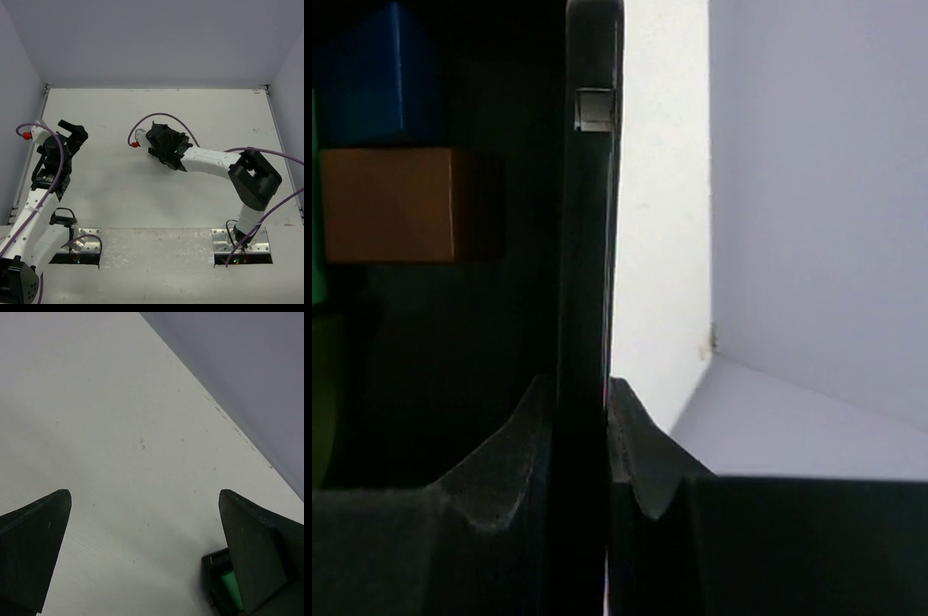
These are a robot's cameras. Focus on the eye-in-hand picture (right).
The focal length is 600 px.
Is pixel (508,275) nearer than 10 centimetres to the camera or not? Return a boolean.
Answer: False
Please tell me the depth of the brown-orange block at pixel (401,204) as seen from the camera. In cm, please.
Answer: 17.0
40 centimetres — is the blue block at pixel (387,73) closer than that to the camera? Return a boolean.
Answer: True
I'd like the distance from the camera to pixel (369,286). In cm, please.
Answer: 20.0
